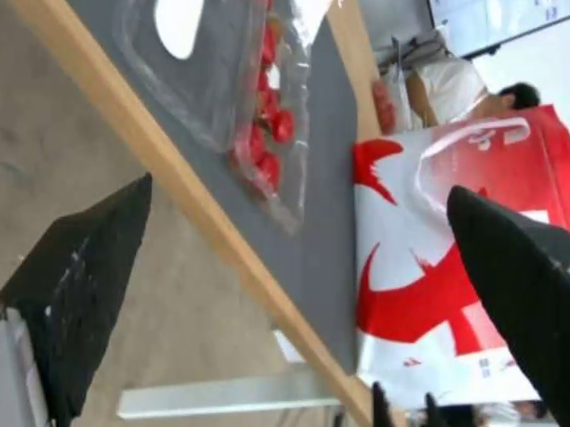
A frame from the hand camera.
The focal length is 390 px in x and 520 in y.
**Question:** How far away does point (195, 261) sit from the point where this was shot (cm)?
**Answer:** 147.2 centimeters

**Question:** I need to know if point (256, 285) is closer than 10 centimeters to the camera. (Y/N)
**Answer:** N

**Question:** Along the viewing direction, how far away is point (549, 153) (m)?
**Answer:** 0.444 meters

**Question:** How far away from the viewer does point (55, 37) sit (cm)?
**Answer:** 20.0 centimeters

